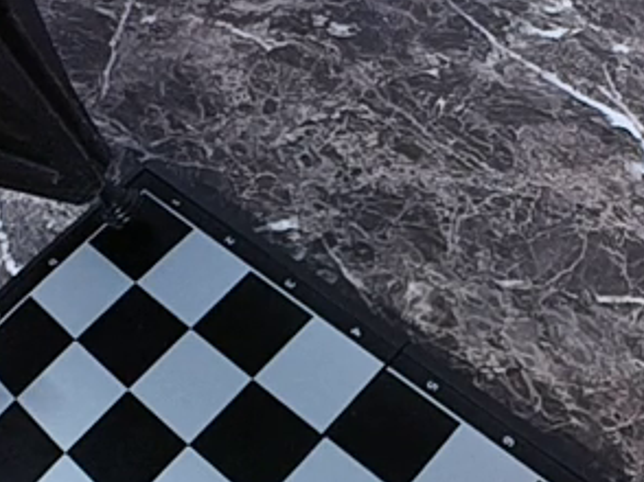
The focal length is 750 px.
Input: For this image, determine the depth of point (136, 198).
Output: Looks like 30.5 cm.
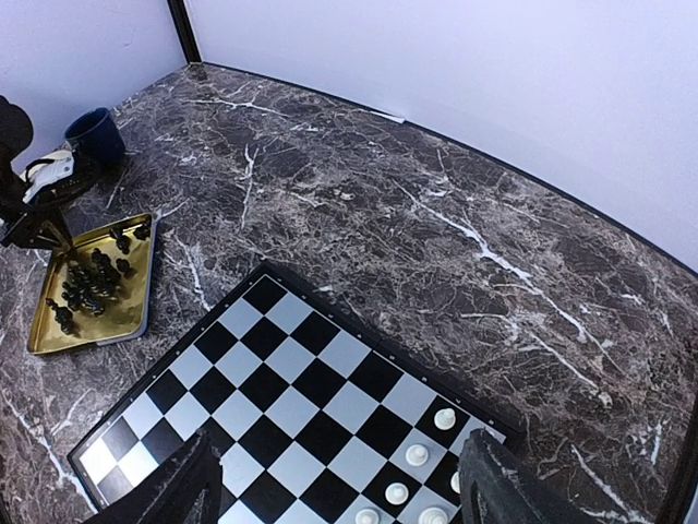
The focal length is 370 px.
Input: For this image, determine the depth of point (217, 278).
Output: Looks like 37.7 cm.
